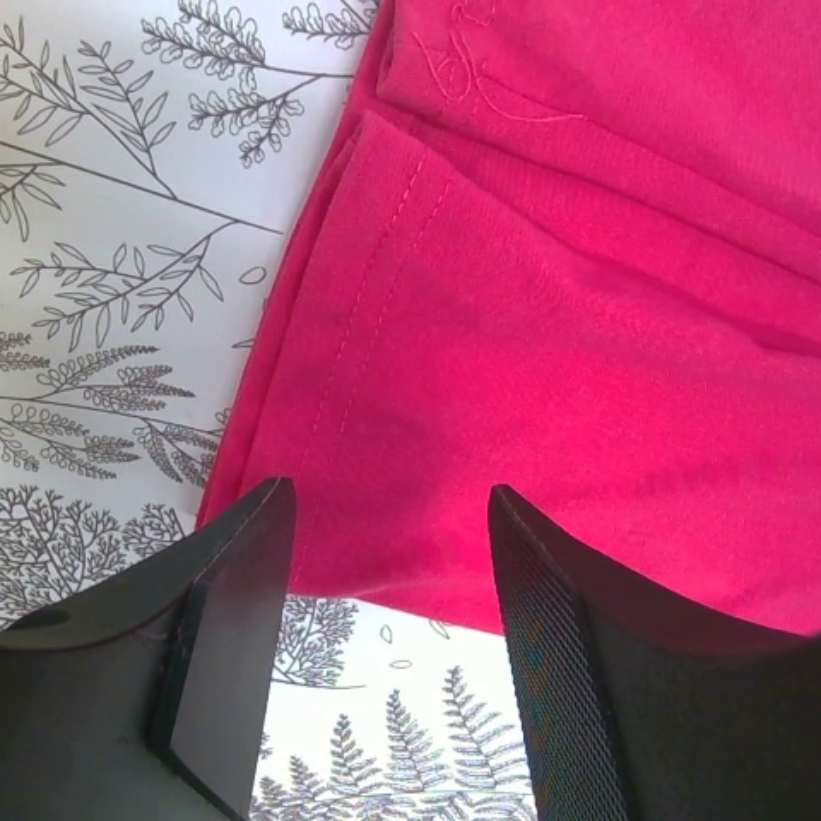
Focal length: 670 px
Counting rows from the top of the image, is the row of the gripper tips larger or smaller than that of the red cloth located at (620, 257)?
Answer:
larger
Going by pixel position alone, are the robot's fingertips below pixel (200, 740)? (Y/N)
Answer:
N
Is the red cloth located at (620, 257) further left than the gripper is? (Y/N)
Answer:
N
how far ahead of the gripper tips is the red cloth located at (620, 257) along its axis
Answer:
5.5cm
